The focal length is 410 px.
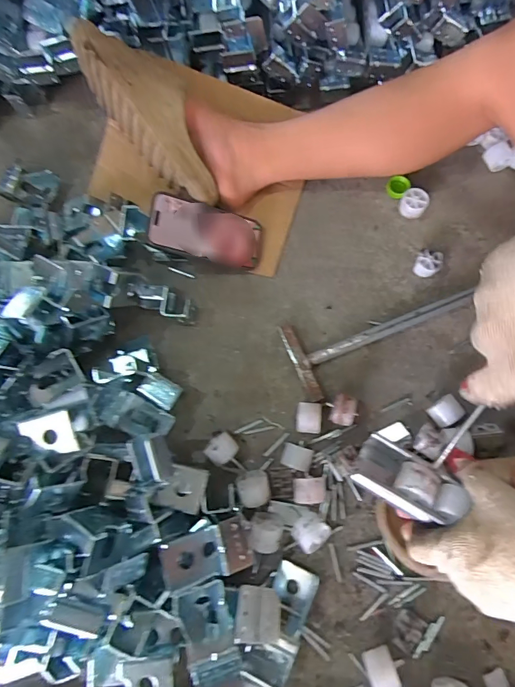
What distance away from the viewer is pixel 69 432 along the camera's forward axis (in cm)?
42.2

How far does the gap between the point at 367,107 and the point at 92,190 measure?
1.319ft

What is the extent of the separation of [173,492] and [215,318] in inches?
8.44

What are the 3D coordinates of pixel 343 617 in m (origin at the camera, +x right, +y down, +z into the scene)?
(0.095, 0.291, 0.461)

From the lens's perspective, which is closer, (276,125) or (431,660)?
(431,660)

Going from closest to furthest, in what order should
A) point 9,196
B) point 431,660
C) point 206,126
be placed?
point 431,660 → point 206,126 → point 9,196

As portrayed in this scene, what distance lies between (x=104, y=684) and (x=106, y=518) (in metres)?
0.158

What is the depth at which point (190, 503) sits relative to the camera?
0.457m

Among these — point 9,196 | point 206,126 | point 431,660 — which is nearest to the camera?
point 431,660

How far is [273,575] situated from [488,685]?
9.41 inches

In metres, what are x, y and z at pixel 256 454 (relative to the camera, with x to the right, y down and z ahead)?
(0.001, 0.131, 0.507)

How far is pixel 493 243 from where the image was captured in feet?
1.716

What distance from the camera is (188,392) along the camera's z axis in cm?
53.4

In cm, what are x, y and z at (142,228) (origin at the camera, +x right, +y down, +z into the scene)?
(-15.6, -15.9, 55.5)

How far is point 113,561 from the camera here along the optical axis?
0.433 meters

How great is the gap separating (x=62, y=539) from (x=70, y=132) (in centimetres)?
58.0

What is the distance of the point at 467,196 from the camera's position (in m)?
0.551

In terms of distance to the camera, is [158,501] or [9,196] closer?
[158,501]

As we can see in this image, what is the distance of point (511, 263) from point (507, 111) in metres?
0.344

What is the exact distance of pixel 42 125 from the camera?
660mm

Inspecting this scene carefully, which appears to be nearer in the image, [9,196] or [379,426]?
[379,426]

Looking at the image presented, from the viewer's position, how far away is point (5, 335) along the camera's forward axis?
0.466m

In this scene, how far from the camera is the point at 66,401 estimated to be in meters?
0.457
